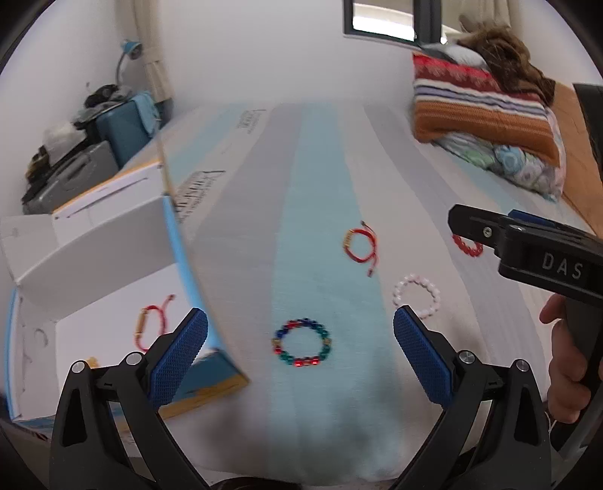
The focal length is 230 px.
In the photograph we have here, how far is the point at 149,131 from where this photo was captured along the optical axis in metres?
0.89

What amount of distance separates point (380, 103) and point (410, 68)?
29.2 centimetres

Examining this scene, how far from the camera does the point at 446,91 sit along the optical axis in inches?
24.43

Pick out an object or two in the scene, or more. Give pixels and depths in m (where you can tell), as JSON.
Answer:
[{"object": "pink bead bracelet", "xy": [399, 290]}, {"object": "multicolour bead bracelet", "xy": [301, 362]}, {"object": "striped bedsheet", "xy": [312, 169], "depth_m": 0.568}, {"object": "red bead bracelet", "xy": [469, 250]}, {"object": "red cord bracelet", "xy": [356, 256]}, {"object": "open white box", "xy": [113, 245], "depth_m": 0.253}]

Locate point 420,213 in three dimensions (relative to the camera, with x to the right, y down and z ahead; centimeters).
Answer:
(25.0, -7.0, 43.1)

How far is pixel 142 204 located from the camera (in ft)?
0.83

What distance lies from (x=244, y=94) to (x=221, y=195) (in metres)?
0.89

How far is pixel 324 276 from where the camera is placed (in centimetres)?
32.2

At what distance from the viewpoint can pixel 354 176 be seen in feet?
1.79

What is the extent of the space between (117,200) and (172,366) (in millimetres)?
518

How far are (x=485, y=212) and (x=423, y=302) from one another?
0.22 meters

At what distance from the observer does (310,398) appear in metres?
0.21

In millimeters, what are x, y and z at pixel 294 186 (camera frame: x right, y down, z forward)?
(-12, -137, 507)

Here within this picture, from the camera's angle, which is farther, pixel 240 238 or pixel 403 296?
pixel 240 238

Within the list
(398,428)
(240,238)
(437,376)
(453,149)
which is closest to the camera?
(437,376)

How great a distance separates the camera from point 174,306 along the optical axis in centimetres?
28.4

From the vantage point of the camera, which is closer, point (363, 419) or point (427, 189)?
point (363, 419)

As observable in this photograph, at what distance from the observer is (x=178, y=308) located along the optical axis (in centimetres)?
28.2
